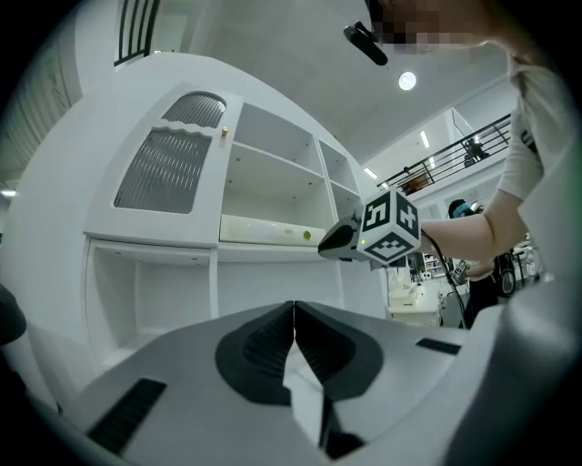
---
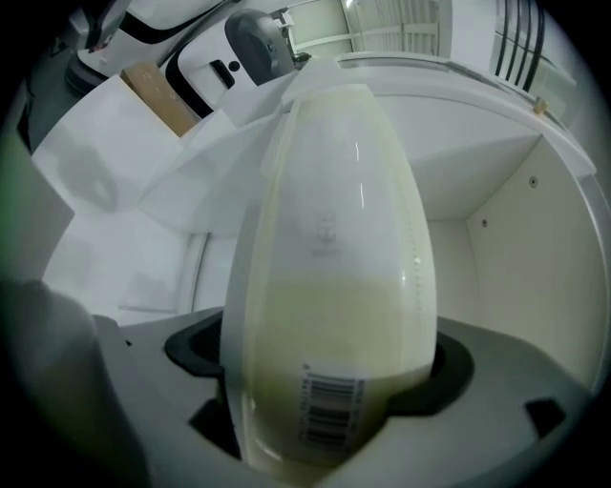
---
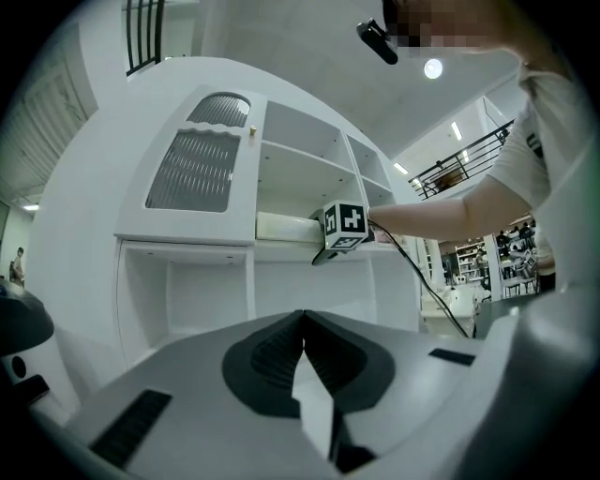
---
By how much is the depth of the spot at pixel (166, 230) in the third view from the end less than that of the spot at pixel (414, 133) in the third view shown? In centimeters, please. 289.8 centimeters
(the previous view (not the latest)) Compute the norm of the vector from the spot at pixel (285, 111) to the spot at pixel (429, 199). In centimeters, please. 23.8 centimeters
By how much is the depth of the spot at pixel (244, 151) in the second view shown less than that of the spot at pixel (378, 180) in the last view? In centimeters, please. 57.6 centimeters
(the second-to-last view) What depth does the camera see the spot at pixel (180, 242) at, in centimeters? 41.8 centimeters
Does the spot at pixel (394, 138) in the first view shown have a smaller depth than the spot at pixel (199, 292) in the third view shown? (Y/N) N
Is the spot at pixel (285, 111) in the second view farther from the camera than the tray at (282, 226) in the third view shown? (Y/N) N
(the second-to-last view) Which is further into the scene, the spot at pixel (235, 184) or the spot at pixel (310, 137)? the spot at pixel (235, 184)
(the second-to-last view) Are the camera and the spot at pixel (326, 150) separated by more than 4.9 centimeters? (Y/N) Y
